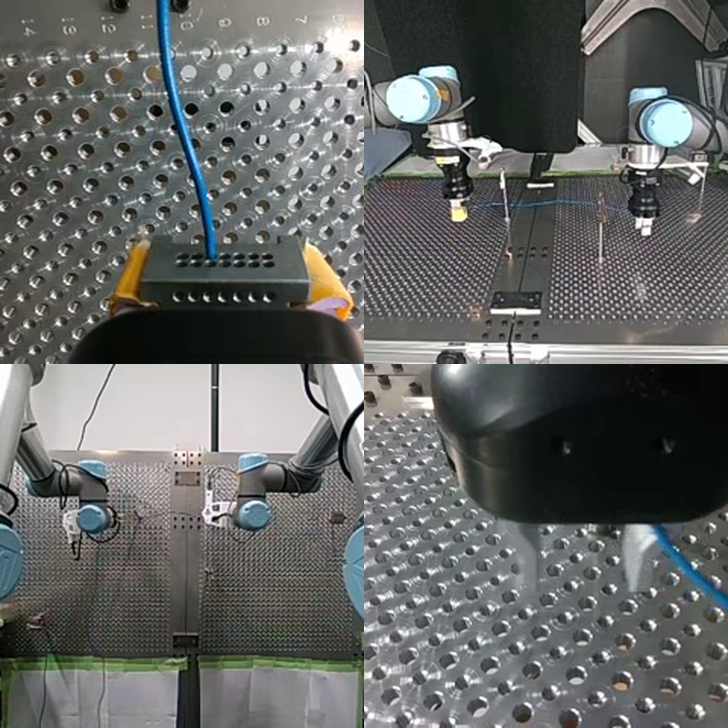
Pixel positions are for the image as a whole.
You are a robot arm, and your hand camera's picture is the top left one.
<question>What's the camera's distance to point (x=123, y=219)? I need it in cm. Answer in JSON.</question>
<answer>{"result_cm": 27.6}</answer>
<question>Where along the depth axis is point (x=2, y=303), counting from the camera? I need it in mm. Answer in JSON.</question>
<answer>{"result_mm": 293}</answer>
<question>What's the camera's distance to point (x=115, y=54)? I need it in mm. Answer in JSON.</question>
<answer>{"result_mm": 246}</answer>
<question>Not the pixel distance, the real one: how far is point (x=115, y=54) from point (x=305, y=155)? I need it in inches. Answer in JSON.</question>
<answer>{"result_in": 4.7}</answer>
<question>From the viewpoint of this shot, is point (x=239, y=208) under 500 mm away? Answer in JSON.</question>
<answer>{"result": true}</answer>
